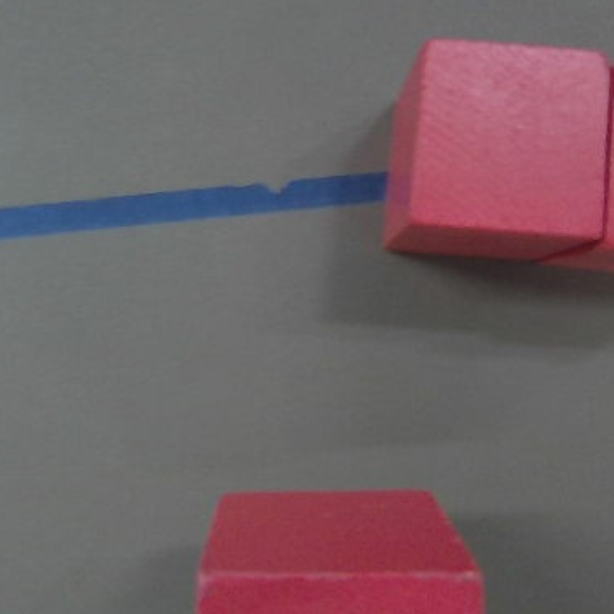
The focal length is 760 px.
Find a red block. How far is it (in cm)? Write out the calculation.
Location: (366, 568)
Endpoints: (201, 568), (476, 568)
Span in pixels = 476 − 201 = 275 px
Physical span ≈ 5.2 cm
Distance from the camera = focal length × physical span ÷ span in pixels = 760 × 5.2 ÷ 275 = 14.4 cm
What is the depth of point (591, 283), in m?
0.248
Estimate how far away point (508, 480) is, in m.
0.241
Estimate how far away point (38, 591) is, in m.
0.237
